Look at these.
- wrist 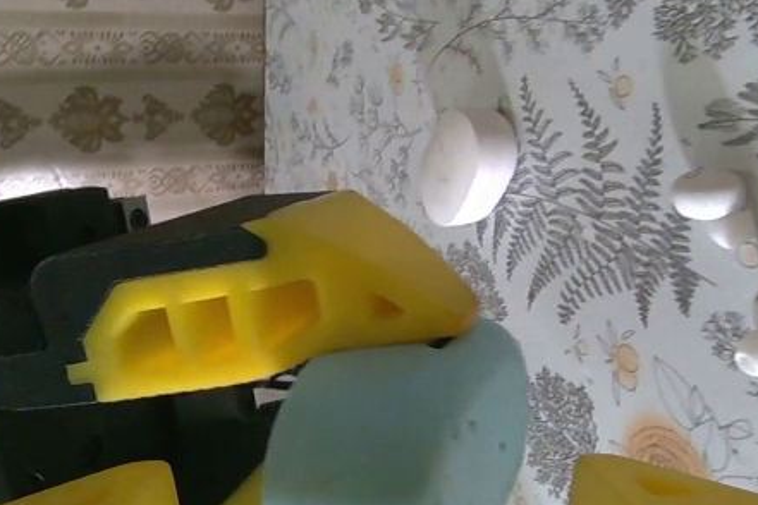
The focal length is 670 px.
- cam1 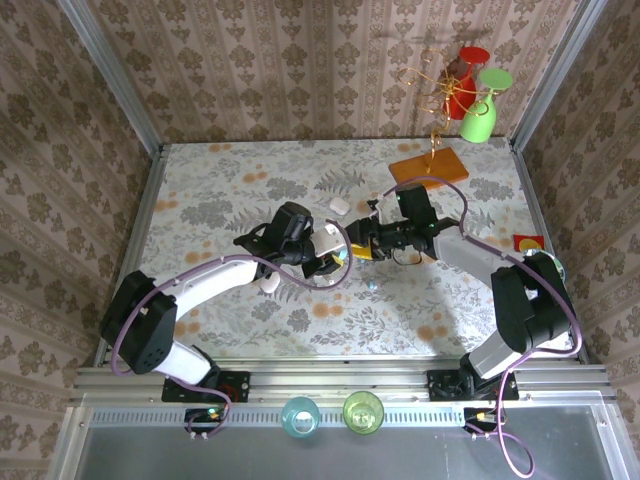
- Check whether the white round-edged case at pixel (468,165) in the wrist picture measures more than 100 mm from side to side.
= No.
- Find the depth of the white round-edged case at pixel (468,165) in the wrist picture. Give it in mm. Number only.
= 290
